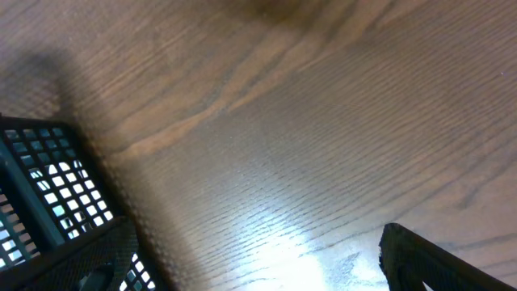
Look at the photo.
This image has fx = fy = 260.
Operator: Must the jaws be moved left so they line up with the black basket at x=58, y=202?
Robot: Yep
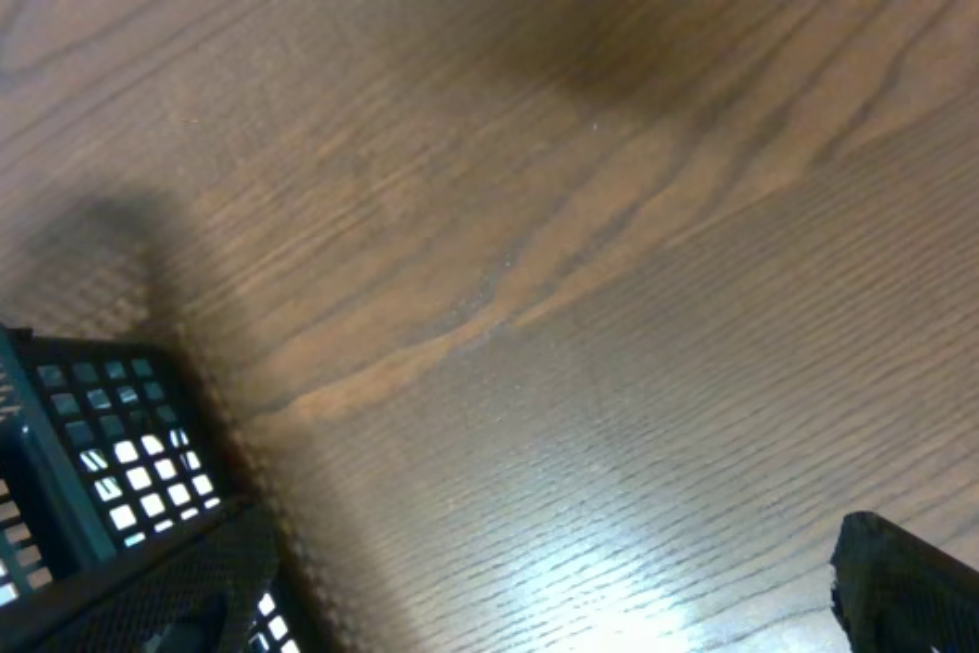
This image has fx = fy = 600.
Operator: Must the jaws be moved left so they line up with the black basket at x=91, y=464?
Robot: Yep
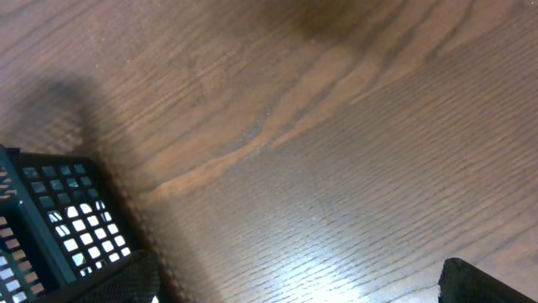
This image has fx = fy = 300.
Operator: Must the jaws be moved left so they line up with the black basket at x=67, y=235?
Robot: Yep
